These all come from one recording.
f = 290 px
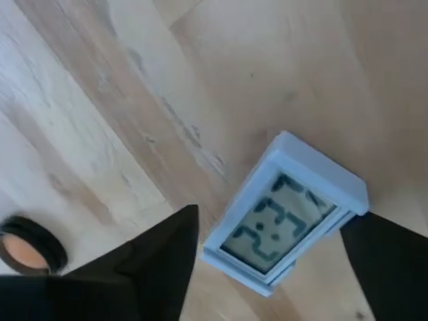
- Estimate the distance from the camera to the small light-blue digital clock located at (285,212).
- 92 millimeters.
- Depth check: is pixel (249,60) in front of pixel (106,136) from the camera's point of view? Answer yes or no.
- Yes.
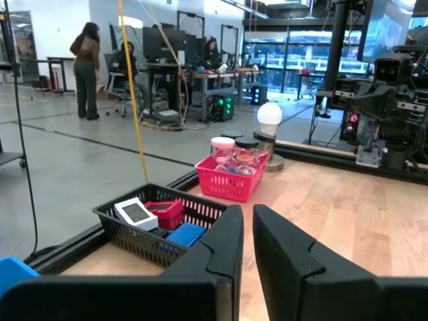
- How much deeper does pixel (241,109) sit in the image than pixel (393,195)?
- 4769 millimeters.
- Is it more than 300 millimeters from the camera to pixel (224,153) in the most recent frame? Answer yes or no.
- Yes.
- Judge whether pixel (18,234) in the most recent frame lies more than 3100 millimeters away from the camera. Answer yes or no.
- No.
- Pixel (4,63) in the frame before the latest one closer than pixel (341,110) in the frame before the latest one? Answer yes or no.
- No.
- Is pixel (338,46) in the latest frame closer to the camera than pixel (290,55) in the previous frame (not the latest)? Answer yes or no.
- No.
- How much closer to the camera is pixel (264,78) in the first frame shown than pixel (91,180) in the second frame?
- 2431 millimeters.
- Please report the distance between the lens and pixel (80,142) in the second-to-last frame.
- 126 millimeters.
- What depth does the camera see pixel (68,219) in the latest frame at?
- 1909 millimeters.
